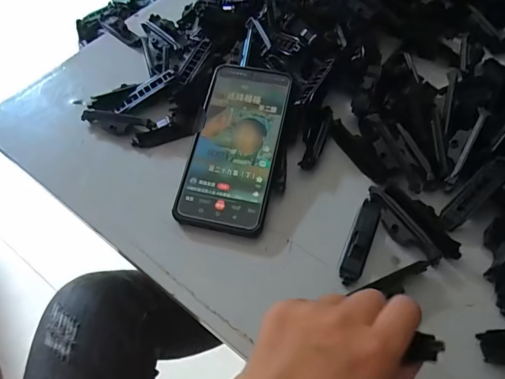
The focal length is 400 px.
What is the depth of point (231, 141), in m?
0.36
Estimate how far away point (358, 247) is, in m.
0.32
